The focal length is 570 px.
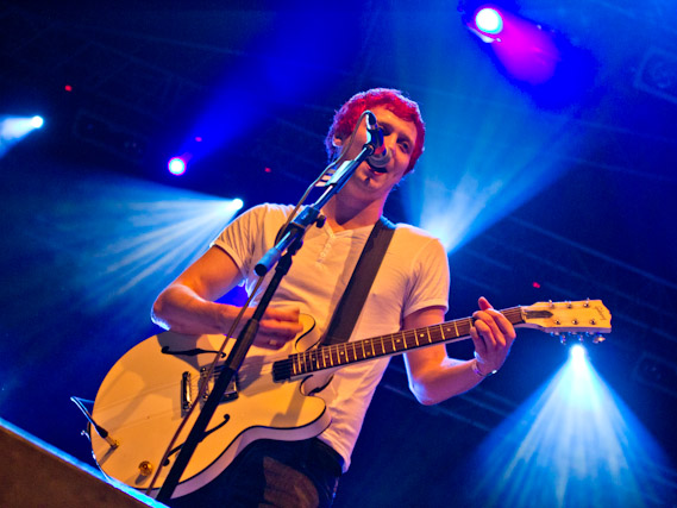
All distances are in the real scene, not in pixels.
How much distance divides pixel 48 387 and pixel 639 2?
6883 millimetres

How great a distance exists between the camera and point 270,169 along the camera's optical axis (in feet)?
23.9

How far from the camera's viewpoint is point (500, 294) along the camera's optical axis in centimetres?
697

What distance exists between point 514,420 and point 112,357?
4.66 m

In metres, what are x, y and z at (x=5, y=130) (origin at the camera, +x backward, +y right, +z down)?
(-7.45, -4.32, -1.61)

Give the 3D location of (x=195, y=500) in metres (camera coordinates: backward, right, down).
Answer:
(-2.46, -0.61, 1.06)

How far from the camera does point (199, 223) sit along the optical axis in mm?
7506

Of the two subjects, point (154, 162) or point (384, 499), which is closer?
point (384, 499)

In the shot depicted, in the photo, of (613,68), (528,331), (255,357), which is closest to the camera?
(255,357)

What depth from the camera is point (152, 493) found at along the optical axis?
2320mm

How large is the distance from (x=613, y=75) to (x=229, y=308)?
480 centimetres

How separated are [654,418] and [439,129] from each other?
428 centimetres

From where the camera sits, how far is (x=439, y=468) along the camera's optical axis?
6379mm

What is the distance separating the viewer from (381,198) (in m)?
3.37

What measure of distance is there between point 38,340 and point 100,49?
3762 millimetres

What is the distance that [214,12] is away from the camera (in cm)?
649

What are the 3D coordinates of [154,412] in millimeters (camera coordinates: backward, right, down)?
(-2610, -839, 720)

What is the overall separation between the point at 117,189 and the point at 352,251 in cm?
529

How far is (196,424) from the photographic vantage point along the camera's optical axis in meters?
1.81

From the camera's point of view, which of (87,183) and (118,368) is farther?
(87,183)

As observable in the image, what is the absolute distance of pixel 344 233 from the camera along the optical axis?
3191 mm

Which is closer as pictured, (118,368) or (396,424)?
(118,368)

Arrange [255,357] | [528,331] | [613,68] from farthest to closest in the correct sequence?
1. [528,331]
2. [613,68]
3. [255,357]
